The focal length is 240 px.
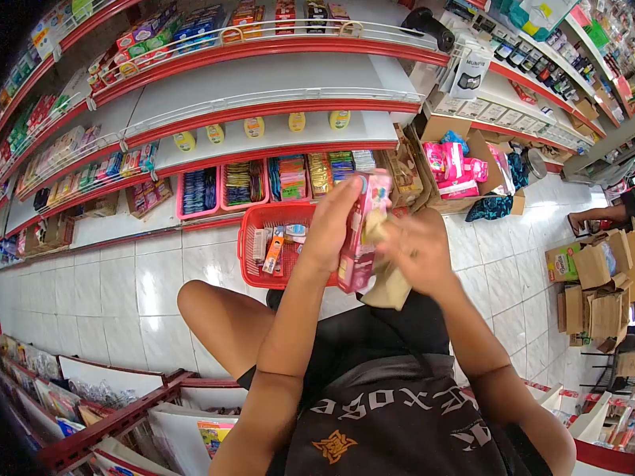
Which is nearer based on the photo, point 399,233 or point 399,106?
point 399,233

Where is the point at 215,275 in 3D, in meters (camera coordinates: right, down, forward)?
(-0.444, 0.158, 0.978)

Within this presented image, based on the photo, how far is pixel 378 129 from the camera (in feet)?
2.610

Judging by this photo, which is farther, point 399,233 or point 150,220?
point 150,220

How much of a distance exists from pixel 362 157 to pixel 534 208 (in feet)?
4.876

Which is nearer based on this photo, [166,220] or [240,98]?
[240,98]

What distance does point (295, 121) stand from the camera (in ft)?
2.324

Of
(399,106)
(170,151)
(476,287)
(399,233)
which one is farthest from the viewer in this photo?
(476,287)

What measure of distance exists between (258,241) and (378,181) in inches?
29.05

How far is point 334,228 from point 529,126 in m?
1.481

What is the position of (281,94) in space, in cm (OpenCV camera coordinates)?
(-9.8, -35.8, 52.8)

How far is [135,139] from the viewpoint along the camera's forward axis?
57.9cm

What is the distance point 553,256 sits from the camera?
1.192 meters

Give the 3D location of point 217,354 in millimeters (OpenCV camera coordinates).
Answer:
(-209, 235, 427)

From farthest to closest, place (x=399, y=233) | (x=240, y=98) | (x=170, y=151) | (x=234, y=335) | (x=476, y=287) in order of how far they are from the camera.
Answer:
(x=476, y=287) > (x=170, y=151) > (x=240, y=98) > (x=234, y=335) > (x=399, y=233)

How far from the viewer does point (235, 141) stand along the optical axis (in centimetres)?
74.2

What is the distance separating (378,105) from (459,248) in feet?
2.927

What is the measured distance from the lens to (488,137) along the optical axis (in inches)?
44.48

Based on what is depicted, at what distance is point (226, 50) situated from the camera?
372 millimetres

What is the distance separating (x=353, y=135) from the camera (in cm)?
77.1

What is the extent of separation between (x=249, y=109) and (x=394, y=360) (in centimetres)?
70.1

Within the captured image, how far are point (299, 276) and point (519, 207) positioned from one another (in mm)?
1389

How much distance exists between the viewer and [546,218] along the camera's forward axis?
1288mm
